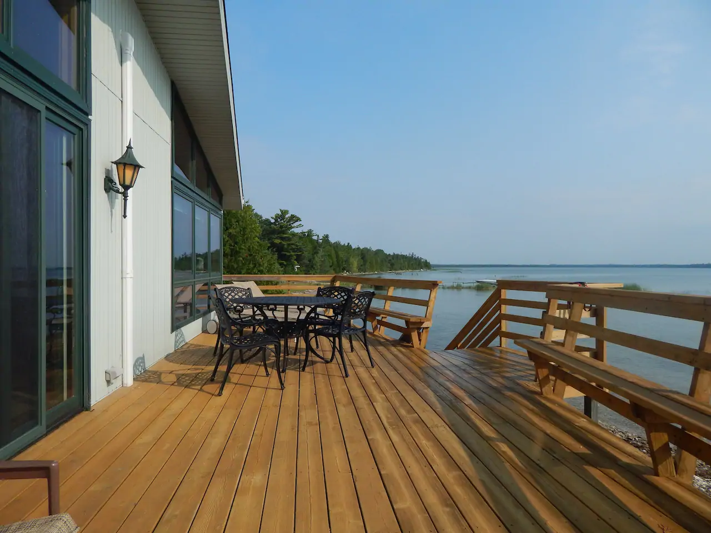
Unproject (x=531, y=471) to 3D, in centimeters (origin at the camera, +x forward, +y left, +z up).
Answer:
(188, -88, -102)

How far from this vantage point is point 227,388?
10.6 feet

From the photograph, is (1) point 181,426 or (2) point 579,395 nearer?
(1) point 181,426

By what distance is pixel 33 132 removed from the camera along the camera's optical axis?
6.80 feet

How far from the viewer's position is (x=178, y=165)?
4805mm

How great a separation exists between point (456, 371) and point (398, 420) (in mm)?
1519

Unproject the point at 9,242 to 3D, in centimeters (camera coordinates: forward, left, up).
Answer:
(191, 174, 12)

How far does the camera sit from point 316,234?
151ft

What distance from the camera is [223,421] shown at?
8.23 feet

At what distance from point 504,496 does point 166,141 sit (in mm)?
4576

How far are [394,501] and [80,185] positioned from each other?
8.81 ft

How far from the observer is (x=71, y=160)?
8.07ft

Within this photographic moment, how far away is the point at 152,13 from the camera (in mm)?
3613

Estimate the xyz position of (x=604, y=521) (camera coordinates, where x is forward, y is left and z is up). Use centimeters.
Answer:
(149, -98, -100)

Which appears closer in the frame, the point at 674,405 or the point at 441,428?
the point at 674,405

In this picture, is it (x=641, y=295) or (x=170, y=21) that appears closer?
(x=641, y=295)

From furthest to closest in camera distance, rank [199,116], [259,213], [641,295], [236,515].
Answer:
[259,213] > [199,116] > [641,295] > [236,515]

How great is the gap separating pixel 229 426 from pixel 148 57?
3.61 metres

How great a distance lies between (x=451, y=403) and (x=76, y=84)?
3445 mm

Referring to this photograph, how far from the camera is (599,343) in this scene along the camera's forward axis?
3867 mm

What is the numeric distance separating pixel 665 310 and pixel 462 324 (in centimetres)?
1095

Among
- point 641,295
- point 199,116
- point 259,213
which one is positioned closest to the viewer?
point 641,295

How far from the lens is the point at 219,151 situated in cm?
607
